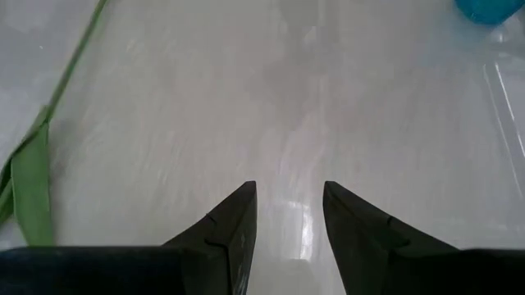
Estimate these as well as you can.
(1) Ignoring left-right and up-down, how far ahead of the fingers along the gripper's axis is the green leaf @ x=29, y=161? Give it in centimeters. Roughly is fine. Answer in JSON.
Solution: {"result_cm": 5}
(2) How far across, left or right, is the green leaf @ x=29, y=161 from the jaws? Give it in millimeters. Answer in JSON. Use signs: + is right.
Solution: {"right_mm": -158}
